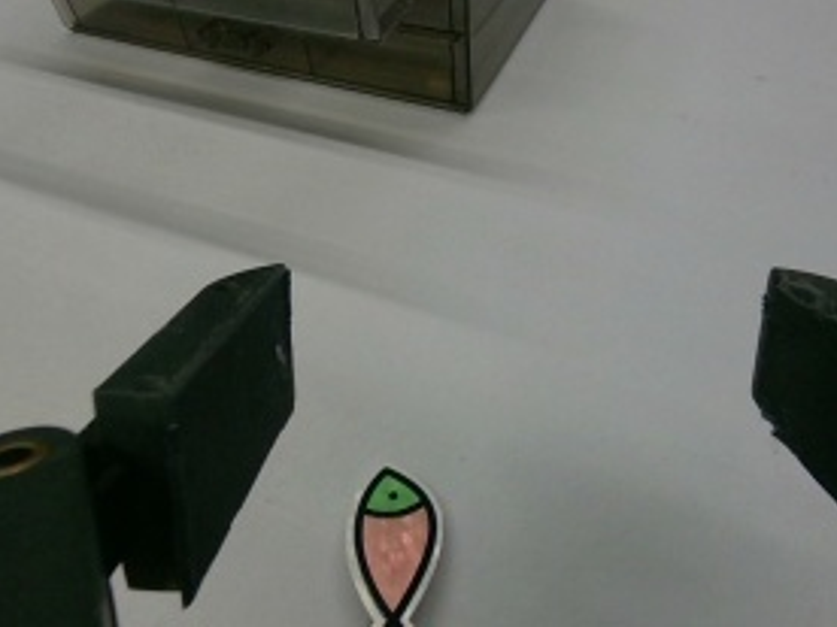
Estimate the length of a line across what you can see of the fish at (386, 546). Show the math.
Physical size ≈ 2.2 cm
Opposite edges: (350, 546), (441, 546)
Apparent size = 441 - 350 = 91 px
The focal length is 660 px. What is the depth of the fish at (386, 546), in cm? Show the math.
Depth = focal length * physical size / apparent size = 660 * 2.2 / 91 = 16.0 cm
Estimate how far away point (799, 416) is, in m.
0.088
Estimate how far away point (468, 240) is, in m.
0.242
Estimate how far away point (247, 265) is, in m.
0.237
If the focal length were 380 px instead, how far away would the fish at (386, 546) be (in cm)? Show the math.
Depth = focal length * physical size / apparent size = 380 * 2.2 / 91 = 9.2 cm
